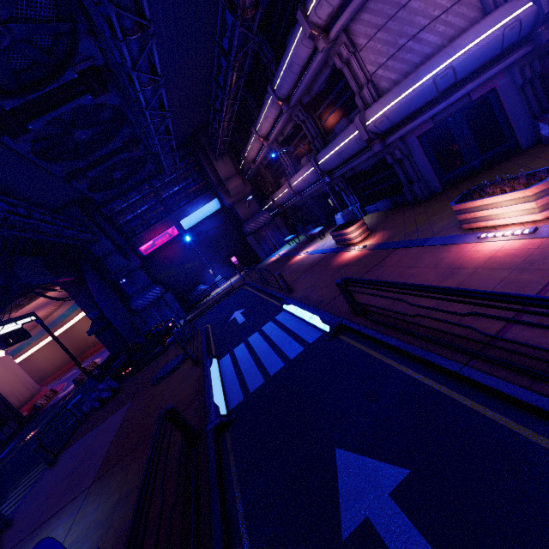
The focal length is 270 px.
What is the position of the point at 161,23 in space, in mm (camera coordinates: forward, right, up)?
(11891, -4886, 10869)

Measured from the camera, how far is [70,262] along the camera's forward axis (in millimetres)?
24688

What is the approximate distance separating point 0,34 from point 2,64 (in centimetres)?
127

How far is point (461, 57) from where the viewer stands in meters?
8.97

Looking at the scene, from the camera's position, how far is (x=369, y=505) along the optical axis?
3393 mm

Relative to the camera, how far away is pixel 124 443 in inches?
349

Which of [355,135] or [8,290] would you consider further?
[8,290]

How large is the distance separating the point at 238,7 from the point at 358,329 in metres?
12.5

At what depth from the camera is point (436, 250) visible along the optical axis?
771 centimetres

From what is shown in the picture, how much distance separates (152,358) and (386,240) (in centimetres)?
1692

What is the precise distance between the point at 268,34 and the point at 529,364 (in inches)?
730

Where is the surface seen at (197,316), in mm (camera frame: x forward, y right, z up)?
(22406, -6267, -3466)

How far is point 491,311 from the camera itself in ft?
15.2

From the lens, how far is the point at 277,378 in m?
7.18

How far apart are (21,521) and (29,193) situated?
1695 cm

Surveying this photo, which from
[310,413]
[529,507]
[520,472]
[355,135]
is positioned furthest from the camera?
[355,135]

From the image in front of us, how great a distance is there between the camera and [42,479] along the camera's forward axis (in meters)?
10.4

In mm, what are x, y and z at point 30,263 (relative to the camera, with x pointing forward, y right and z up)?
(18703, -16628, 731)

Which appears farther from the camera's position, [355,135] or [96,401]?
[96,401]

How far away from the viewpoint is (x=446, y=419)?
147 inches

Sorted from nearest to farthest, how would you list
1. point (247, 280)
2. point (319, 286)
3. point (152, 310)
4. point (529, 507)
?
point (529, 507), point (319, 286), point (247, 280), point (152, 310)

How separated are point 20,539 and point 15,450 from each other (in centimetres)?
1743

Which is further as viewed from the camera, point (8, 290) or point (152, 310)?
point (152, 310)
